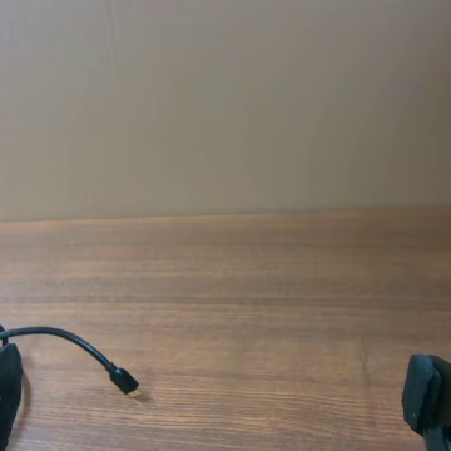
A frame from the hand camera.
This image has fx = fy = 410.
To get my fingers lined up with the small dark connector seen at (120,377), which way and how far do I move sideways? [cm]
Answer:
7.9 centimeters left, more or less.
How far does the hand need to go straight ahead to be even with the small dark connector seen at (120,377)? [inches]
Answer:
The small dark connector seen at (120,377): 6.6 inches.
